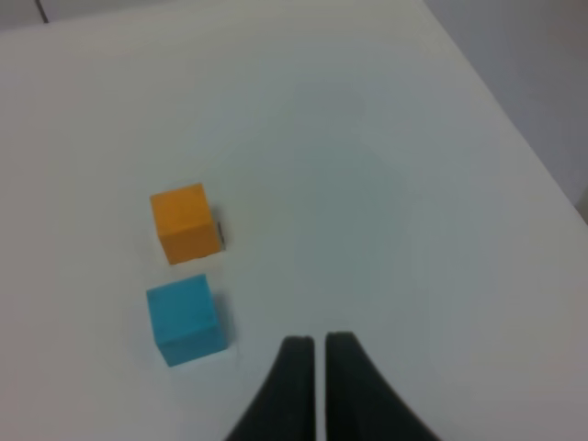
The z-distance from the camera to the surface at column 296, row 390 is 9.1 centimeters.
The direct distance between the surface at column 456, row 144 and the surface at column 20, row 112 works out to 41.5 centimeters.
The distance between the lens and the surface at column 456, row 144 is 49.3 centimeters.
